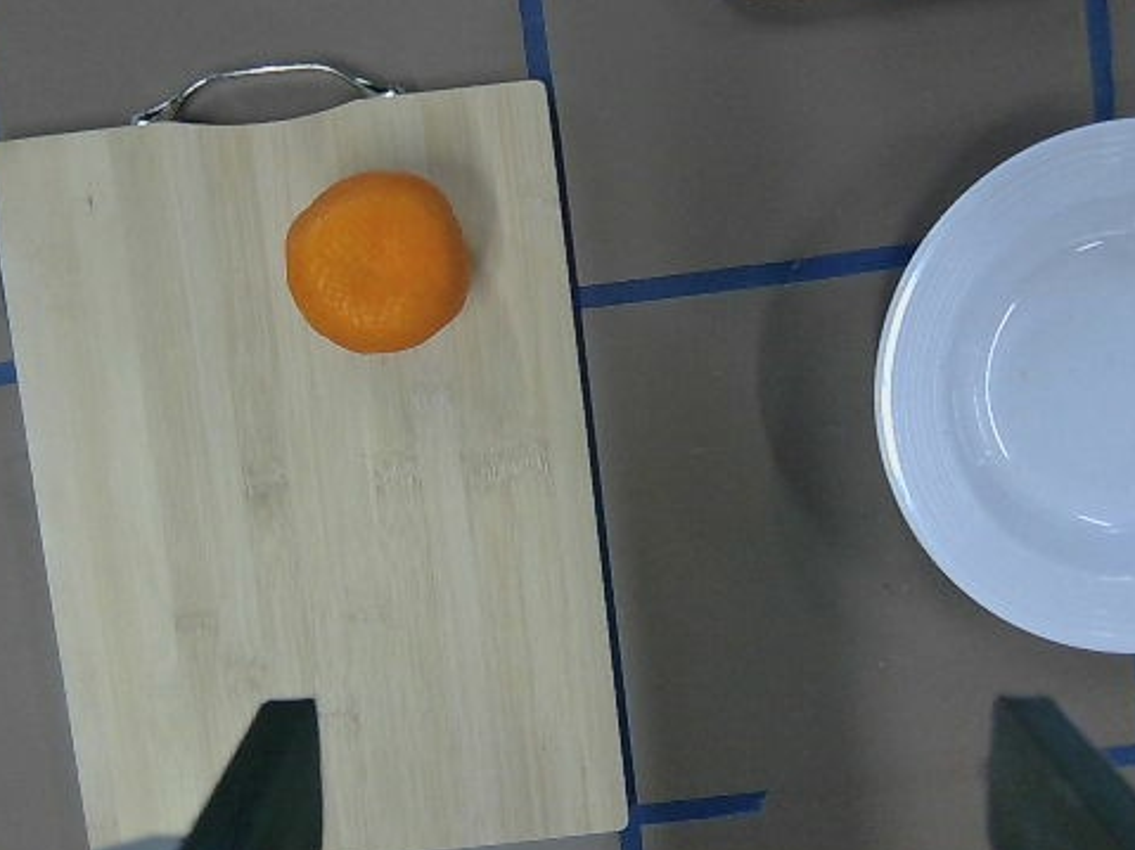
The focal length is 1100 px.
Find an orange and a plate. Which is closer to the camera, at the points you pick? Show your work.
Orange: at (377, 256), depth ≈ 41.0 cm
Plate: at (1088, 398), depth ≈ 48.3 cm
Compare the depths: 41.0 < 48.3
Answer: orange
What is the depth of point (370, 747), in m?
0.50
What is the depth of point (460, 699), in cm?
49.8
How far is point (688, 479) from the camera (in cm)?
49.2
